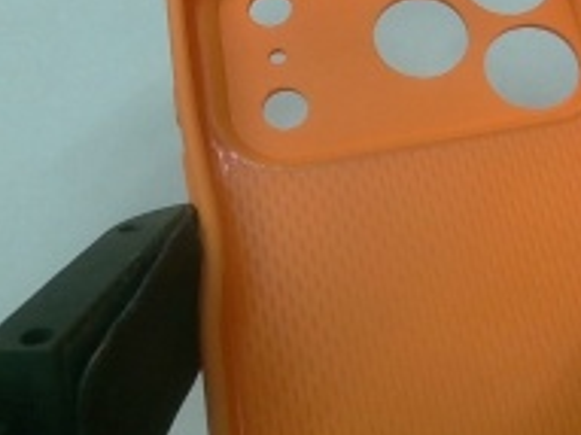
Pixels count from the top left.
Q: Could you check if the orange case at (439, 278) is closer to the camera than 5 cm? Answer yes or no.
A: No.
Q: closest to cam between the surface at (126, 293) and the surface at (16, 95)?
A: The surface at (126, 293).
Q: Please compute the straight-line distance between the surface at (546, 351) and the orange case at (439, 278).
A: 1.8 cm.
Q: Is the surface at (546, 351) less than 20 cm from the camera? Answer yes or no.
A: Yes.
Q: How far does the surface at (244, 366) lie from the point of view of this shot?
A: 9.2 cm.
